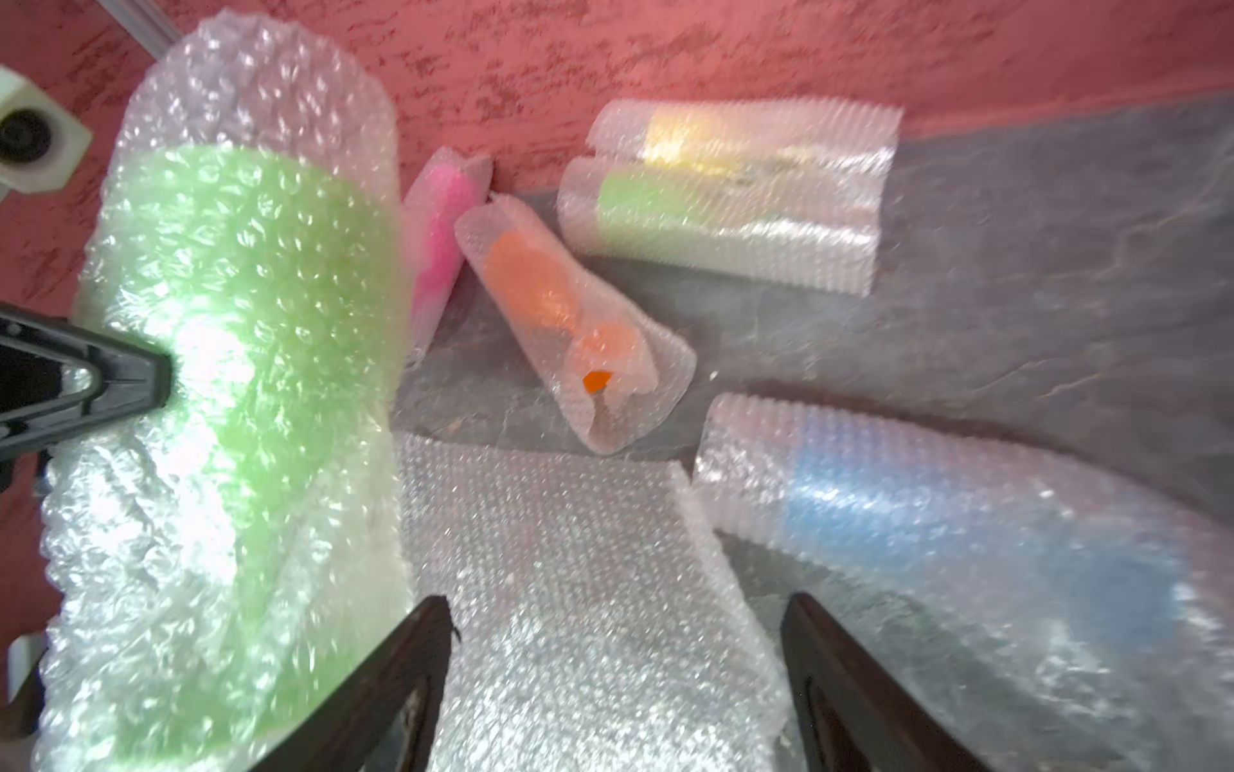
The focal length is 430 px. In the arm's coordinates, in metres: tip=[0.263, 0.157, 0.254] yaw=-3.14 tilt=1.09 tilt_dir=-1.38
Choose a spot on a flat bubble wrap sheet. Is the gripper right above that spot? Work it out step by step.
Flat bubble wrap sheet: at (573, 567)
Going straight down, the gripper lands at: (730, 672)
Error right in the picture ≈ -0.113 m
Error up in the picture ≈ 0.066 m
Picture right, in the arm's axes = (cos(yaw), sin(yaw)) = (cos(-3.14), sin(-3.14)) = (-1.000, -0.002)
Picture up, in the arm's axes = (-sin(yaw), cos(yaw)) = (0.002, -1.000)
Move = error right × picture right + error up × picture up = -0.113 × (-1.000, -0.002) + 0.066 × (0.002, -1.000) = (0.113, -0.066) m
New position = tip + move = (0.263, 0.157) + (0.113, -0.066) = (0.376, 0.091) m
Length of the move = √(0.113² + (-0.066)²) = 0.131 m
Lined up (within 0.02 m)? 0.131 ≥ 0.02, so no
